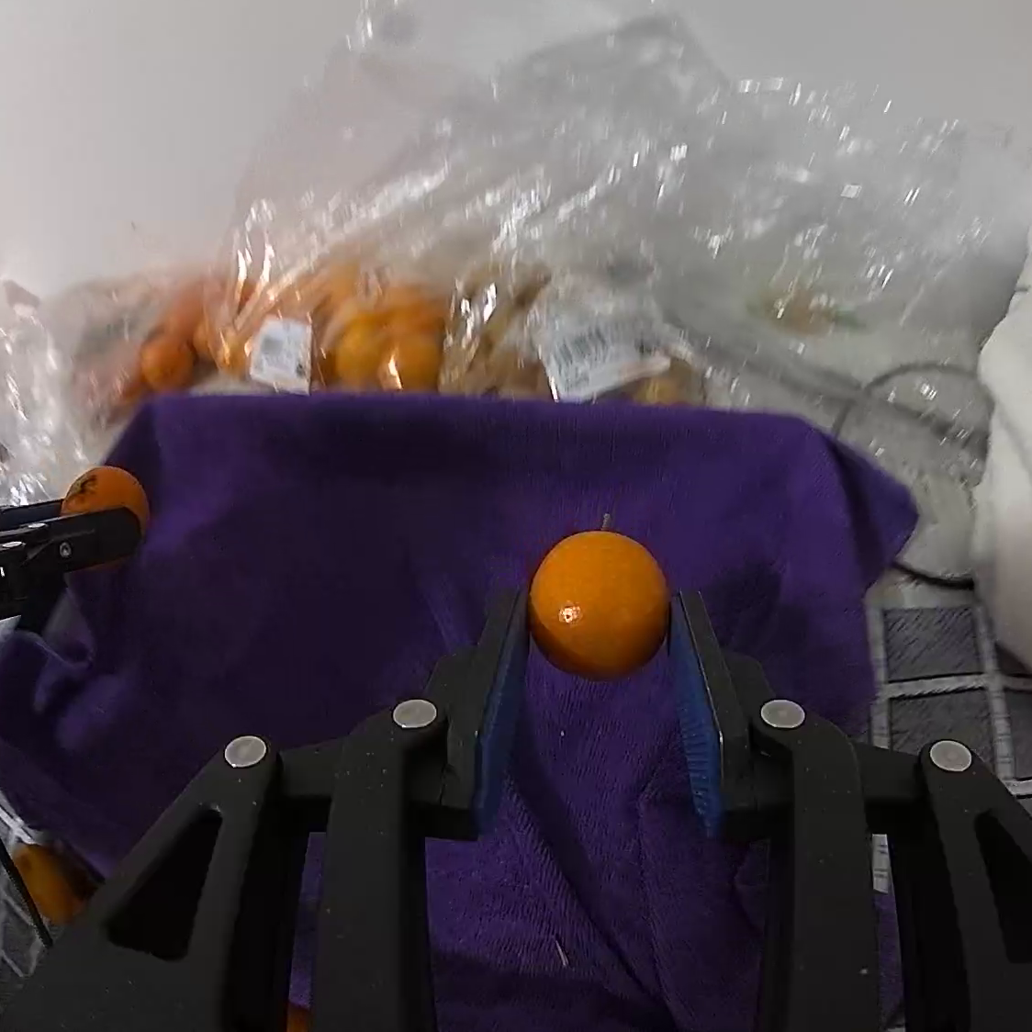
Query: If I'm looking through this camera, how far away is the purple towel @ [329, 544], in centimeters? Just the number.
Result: 21
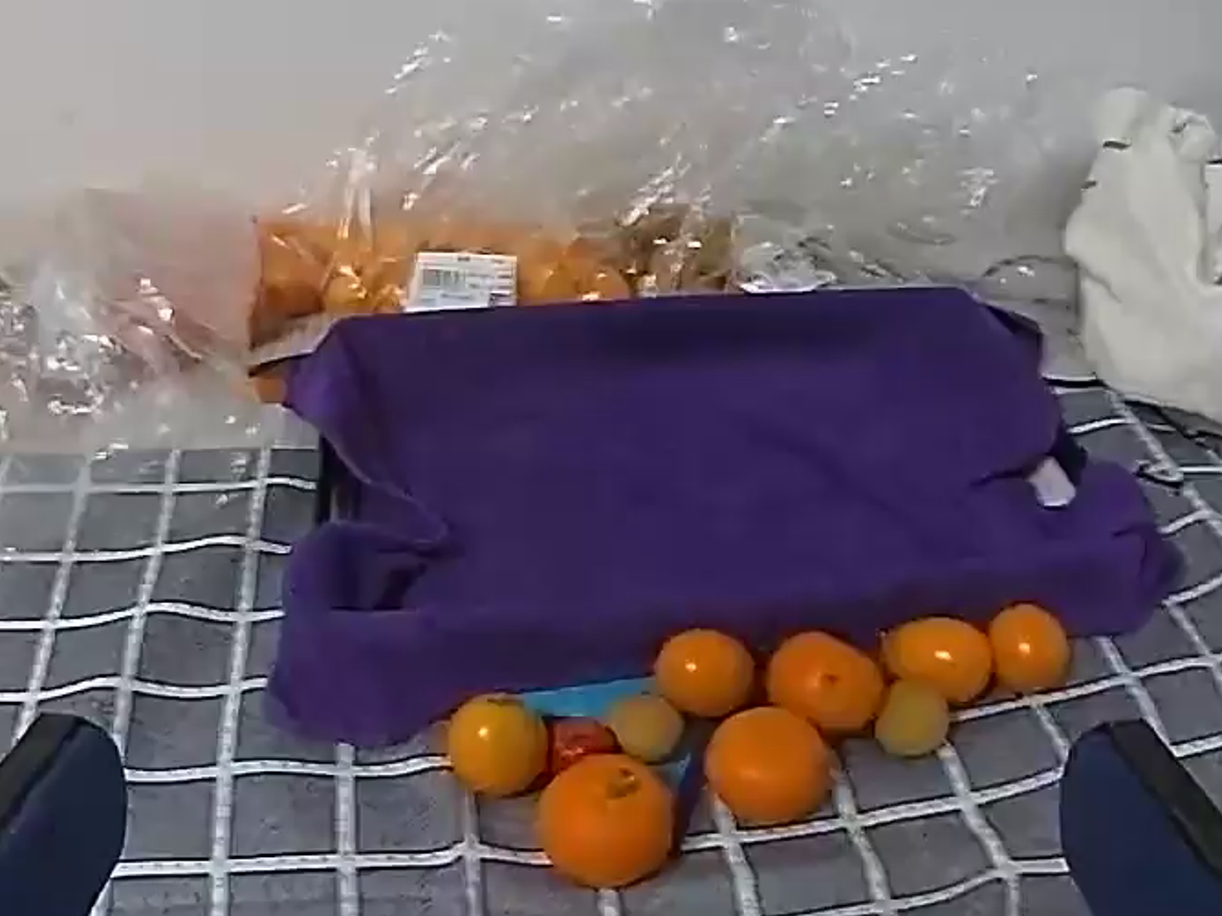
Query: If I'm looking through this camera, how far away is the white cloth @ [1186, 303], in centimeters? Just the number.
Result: 52
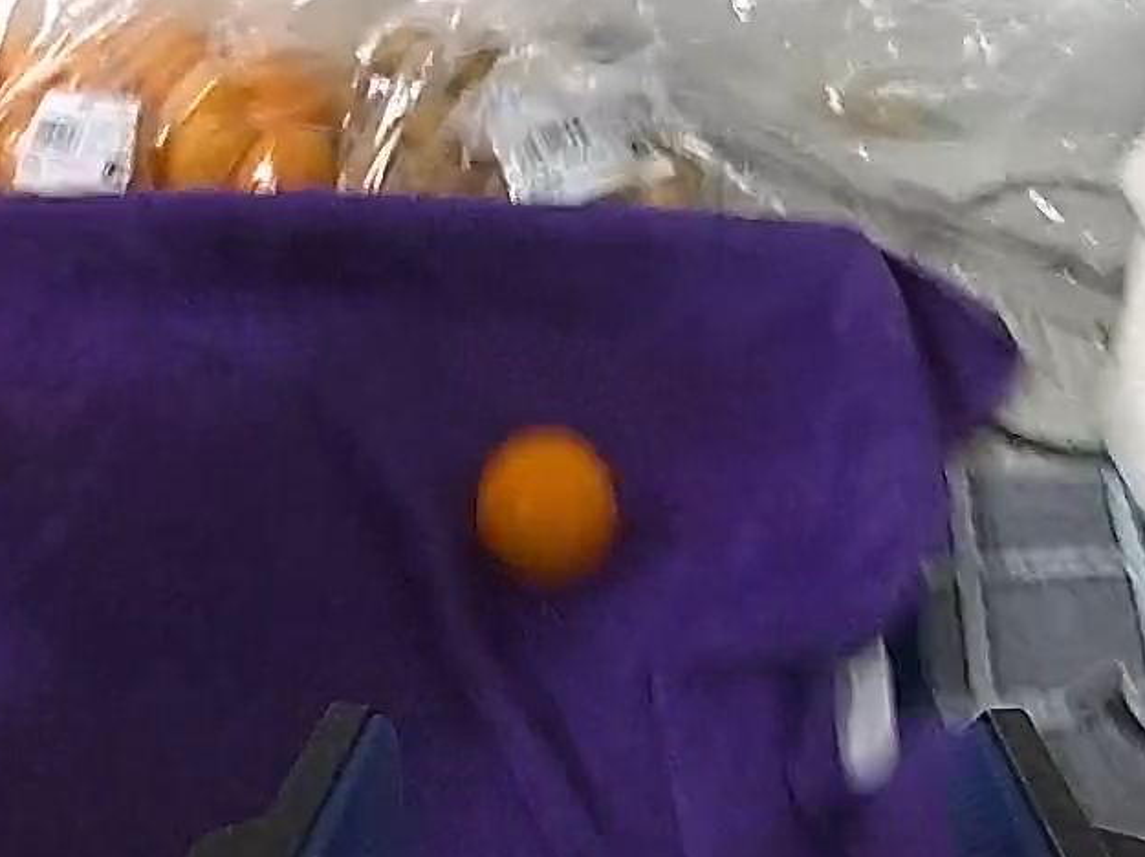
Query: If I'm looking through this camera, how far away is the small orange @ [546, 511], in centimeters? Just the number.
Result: 24
